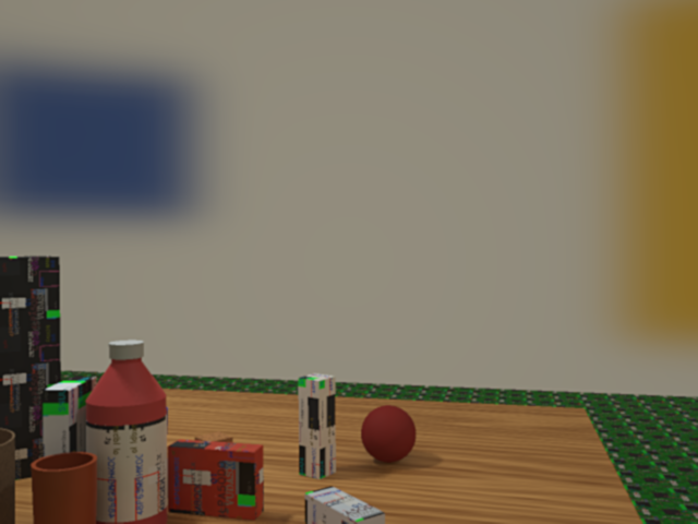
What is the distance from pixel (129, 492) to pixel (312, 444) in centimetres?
Approx. 21.1 cm.
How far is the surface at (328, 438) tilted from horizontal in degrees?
Approx. 90 deg.
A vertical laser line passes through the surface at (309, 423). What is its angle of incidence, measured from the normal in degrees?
Approx. 90 deg.
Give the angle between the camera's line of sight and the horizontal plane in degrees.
Approx. 1 deg.
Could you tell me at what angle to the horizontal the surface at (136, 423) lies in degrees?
Approx. 89 deg.
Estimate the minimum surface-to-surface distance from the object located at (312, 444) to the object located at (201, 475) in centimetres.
Approx. 9.8 cm.
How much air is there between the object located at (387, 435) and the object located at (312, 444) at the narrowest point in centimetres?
Approx. 4.1 cm.
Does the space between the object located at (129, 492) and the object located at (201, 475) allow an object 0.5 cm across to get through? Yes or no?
No.
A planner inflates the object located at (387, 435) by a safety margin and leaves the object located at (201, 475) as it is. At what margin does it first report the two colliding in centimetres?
Approx. 16.3 cm.
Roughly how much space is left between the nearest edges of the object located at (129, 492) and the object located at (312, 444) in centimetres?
Approx. 15.9 cm.
